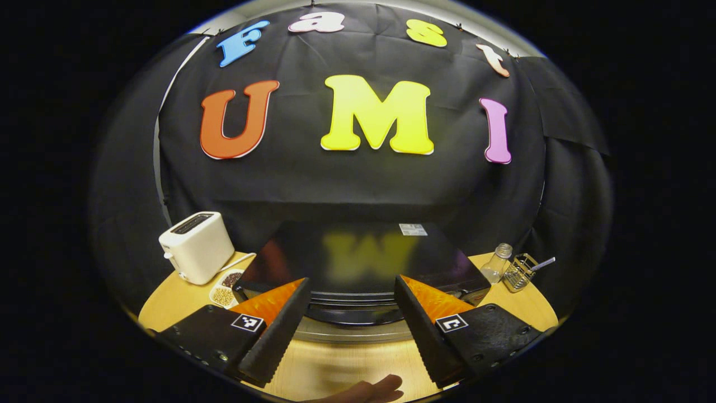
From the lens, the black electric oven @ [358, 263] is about 0.217 m away.
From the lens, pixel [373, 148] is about 0.480 m away.
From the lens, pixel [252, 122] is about 0.414 m away.
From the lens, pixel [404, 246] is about 0.259 m away.
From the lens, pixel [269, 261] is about 0.205 m away.
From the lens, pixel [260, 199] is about 0.481 m away.
